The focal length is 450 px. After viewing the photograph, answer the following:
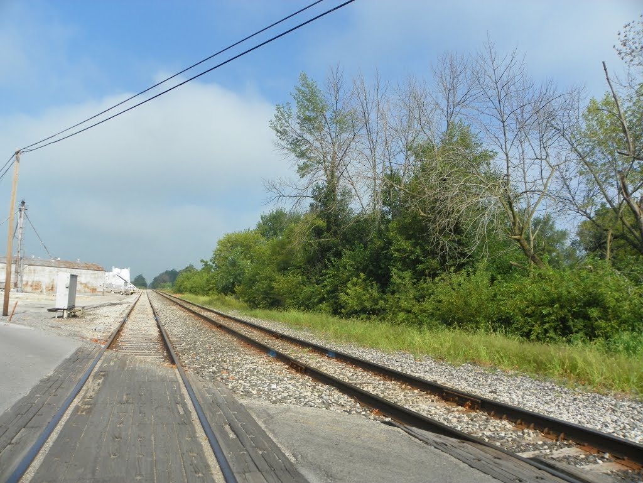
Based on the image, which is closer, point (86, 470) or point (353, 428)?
point (86, 470)

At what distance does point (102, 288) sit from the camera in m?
76.8

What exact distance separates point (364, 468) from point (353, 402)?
8.08ft

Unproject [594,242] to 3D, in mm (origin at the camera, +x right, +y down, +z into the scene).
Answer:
(12613, 29, 20938)

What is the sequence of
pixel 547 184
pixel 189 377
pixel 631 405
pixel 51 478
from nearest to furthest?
pixel 51 478 < pixel 631 405 < pixel 189 377 < pixel 547 184

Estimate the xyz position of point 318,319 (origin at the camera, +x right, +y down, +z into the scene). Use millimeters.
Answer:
(-157, 3541, 20641)

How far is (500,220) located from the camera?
1639cm

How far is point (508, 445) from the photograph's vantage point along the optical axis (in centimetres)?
480

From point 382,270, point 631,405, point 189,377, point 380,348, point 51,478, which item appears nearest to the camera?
point 51,478

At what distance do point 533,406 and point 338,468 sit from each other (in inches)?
143

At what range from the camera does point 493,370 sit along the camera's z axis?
30.1 ft

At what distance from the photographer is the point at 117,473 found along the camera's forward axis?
376 cm

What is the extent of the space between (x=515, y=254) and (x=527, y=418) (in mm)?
13519

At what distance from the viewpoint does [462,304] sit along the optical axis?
15000 mm

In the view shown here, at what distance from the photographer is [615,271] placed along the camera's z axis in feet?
42.7

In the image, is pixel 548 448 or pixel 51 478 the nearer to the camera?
pixel 51 478

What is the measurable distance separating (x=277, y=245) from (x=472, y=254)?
57.7 feet

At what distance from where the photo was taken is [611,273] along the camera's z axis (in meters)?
12.4

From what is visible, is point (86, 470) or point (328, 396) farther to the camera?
point (328, 396)

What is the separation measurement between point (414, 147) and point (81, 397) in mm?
17992

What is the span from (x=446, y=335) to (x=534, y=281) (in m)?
3.33

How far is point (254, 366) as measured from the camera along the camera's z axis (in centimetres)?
930

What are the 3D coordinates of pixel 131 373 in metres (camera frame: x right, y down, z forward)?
(-3.36, 2.33, 8.03)
